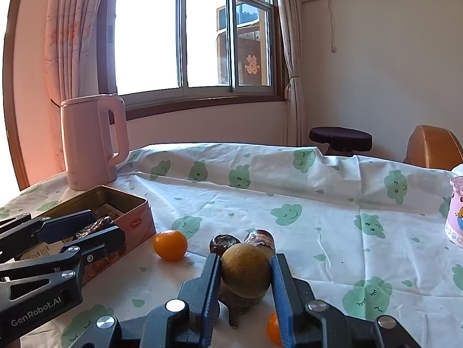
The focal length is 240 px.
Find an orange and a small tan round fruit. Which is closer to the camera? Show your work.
Orange: pixel (169, 244), depth ≈ 24.8 cm
Small tan round fruit: pixel (245, 267), depth ≈ 11.0 cm
Compare the depths: 11.0 < 24.8
Answer: small tan round fruit
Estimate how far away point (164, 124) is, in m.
1.366
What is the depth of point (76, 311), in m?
0.172
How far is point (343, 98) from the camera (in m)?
2.162
